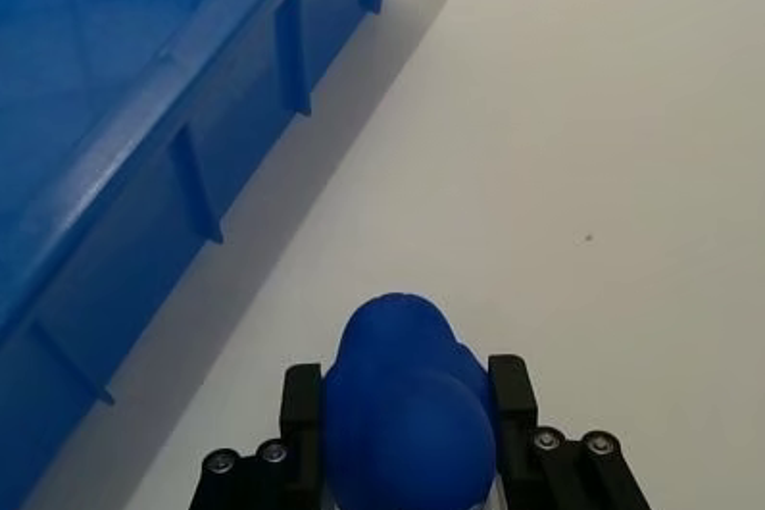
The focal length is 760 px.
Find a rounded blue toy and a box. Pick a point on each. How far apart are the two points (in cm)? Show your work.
Rounded blue toy: pixel (412, 420), depth ≈ 14.8 cm
Box: pixel (139, 143), depth ≈ 13.4 cm
Difference across the image ≈ 7.2 cm
Depth difference = 14.8 − 13.4 = 1.4 cm
Straight-line distance = √(difference across the image² + depth difference²) = √(7.2² + 1.4²) = 7.3 cm
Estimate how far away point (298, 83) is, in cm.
21.1
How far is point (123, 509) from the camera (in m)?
0.167
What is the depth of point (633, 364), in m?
0.195
